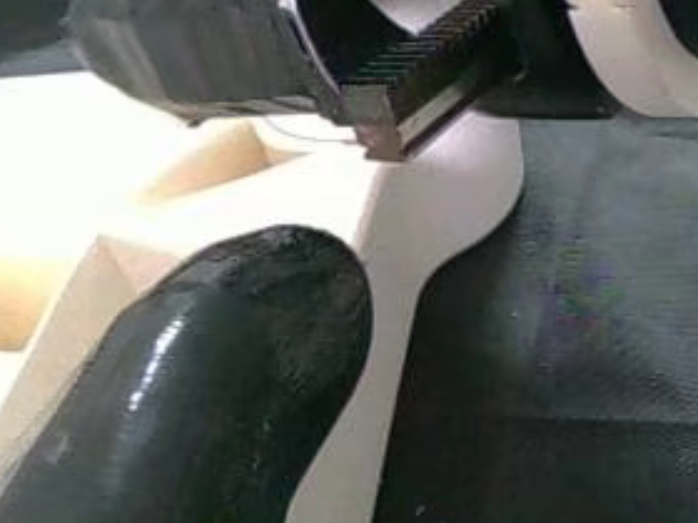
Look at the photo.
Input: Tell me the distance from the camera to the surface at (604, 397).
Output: 19.3 centimetres
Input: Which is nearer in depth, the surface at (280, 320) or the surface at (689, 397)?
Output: The surface at (280, 320)
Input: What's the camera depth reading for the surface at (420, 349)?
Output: 21.7 centimetres
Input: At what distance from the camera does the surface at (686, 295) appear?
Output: 20.3 centimetres
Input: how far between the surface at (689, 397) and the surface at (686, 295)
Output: 2.6 centimetres
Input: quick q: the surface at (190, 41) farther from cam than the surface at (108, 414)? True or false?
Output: True
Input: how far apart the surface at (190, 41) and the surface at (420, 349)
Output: 10.4 centimetres
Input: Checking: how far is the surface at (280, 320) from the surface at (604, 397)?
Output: 12.4 centimetres
